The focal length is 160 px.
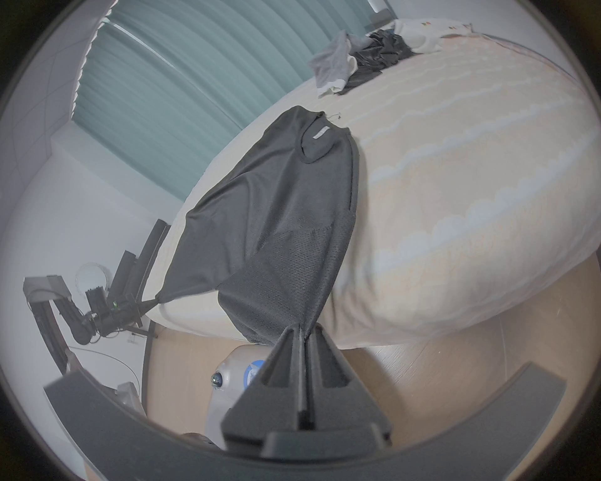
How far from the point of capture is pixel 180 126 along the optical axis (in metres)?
1.281

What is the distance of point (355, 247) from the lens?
0.412ft

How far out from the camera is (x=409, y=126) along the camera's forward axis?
14.3 centimetres

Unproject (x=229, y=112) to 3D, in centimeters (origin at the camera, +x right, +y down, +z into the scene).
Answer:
(-70.3, -126.3, 127.3)

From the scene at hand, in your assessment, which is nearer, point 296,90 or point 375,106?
point 375,106

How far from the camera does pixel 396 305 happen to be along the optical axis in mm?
104

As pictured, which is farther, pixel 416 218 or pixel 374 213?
pixel 374 213

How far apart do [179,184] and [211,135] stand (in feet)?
3.196

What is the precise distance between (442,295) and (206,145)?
2.170 meters

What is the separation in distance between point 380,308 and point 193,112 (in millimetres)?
2069

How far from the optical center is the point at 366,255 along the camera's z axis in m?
0.118

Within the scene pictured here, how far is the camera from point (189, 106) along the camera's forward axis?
3.708ft

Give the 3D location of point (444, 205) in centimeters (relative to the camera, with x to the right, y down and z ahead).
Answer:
(10.5, -2.5, 9.2)

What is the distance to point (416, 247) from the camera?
3.83 inches

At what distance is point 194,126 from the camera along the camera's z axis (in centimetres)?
131.8

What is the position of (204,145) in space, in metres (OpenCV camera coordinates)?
(-1.093, -1.084, 1.527)

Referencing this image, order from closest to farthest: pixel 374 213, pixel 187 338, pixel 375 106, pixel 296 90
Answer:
pixel 374 213 < pixel 375 106 < pixel 296 90 < pixel 187 338

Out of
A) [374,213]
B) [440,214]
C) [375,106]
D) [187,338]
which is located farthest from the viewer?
[187,338]

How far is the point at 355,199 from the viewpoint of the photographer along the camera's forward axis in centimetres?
13.4

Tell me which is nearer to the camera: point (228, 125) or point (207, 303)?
point (207, 303)

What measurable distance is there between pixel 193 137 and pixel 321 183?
2051 millimetres

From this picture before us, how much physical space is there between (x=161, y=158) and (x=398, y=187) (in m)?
2.542

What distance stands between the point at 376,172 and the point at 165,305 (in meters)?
0.587
